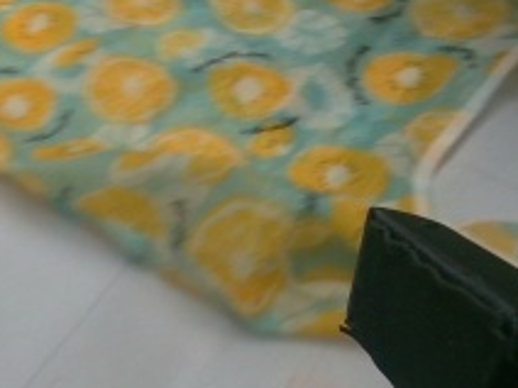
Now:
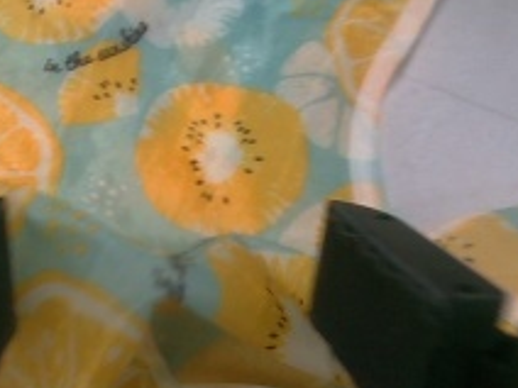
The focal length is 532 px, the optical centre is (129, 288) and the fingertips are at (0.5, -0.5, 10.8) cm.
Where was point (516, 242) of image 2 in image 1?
[503, 233]
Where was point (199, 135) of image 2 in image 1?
[325, 166]
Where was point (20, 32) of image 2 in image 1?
[229, 113]
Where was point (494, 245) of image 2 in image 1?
[491, 231]
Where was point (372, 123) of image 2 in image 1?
[429, 172]
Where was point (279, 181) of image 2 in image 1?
[370, 188]
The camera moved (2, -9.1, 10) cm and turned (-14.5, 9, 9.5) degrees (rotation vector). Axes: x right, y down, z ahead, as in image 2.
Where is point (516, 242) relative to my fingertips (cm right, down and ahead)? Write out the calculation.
Same point in image 1: (503, 233)
Lens distortion: small
Without the rotation = (503, 233) rotated by (14.5, -9, -9.5) degrees = (387, 48)
Shift in y = 48 - 242 = -194 px
Pixels from centre = 48 - 288 = -240 px
Depth = (focal length × move down - pixels from centre × move ahead) / shift = (532 × (-9.1) - (-240) × 10) / (-194) = (-4841.2 - (-2400)) / (-194) = -2441.2 / (-194) = 12.6 cm
Right of the camera = (x - centre x) × depth / focal length = (516 - 129) × 12.6 / 532 = 9.2 cm
Down from the camera = (y - centre y) × depth / focal length = (242 - 288) × 12.6 / 532 = -1.1 cm
Offset = (right, down, depth) - fingertips = (9.2, -1.1, 12.6) - (0.5, -0.5, 10.8) = (8.7, -0.6, 1.8) cm
Between the fingers? no
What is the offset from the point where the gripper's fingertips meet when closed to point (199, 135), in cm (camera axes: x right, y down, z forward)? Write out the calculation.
Same point in image 1: (325, 166)
Lens distortion: small
Without the rotation = (325, 166) rotated by (14.5, -9, -9.5) degrees = (214, -5)
Shift in y = -5 - 135 = -140 px
Pixels from centre = -5 - 288 = -293 px
Depth = (focal length × move down - pixels from centre × move ahead) / shift = (532 × (-9.1) - (-293) × 10) / (-140) = (-4841.2 - (-2930)) / (-140) = -1911.2 / (-140) = 13.7 cm
Right of the camera = (x - centre x) × depth / focal length = (199 - 129) × 13.7 / 532 = 1.8 cm
Down from the camera = (y - centre y) × depth / focal length = (135 - 288) × 13.7 / 532 = -3.9 cm
Offset = (right, down, depth) - fingertips = (1.8, -3.9, 13.7) - (0.5, -0.5, 10.8) = (1.3, -3.4, 2.9) cm
Between the fingers? no
